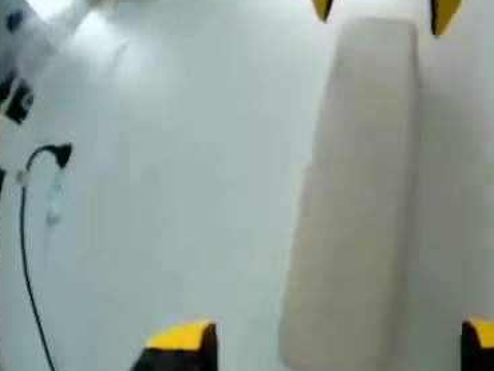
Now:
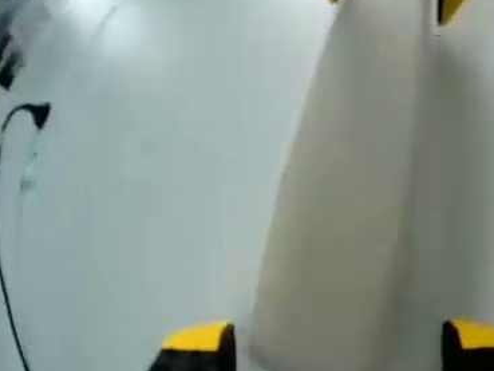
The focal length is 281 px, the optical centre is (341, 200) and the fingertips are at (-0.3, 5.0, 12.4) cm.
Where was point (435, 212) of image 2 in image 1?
[438, 225]
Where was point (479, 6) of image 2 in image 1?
[470, 16]
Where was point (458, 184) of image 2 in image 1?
[456, 199]
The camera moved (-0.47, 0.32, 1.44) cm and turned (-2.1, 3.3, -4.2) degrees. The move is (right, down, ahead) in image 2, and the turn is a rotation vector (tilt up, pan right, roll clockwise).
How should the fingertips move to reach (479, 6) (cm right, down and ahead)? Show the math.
Match in image 1: (470, 16)
Lens distortion: too large to triangulate
Estimated depth ≈ 17.2 cm
Right of the camera ≈ 11.7 cm
Down from the camera ≈ -16.3 cm
Offset = (right, down, depth) - fingertips = (11.7, -16.3, 17.2) - (-0.3, 5.0, 12.4) = (12.0, -21.3, 4.8) cm
Would closing now pinch that exact spot? no
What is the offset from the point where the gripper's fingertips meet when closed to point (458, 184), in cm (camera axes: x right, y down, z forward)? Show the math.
Match in image 1: (456, 199)
Lens distortion: small
With the camera's turn undone = (456, 199) rotated by (2.1, -3.3, 4.2) degrees = (438, 196)
Shift in x = 438 - 458 = -20 px
Pixels from centre = 438 - 341 = 97 px
Depth = (focal length · move right - pixels from centre · move ahead) / shift = (281 · (-0.47) - 97 · 1.44) / (-20) = (-132.07 - 139.68) / (-20) = -271.75 / (-20) = 13.6 cm
Right of the camera ≈ 6.0 cm
Down from the camera ≈ -0.8 cm
Offset = (right, down, depth) - fingertips = (6.0, -0.8, 13.6) - (-0.3, 5.0, 12.4) = (6.3, -5.8, 1.2) cm
Would closing now pinch that exact spot? no
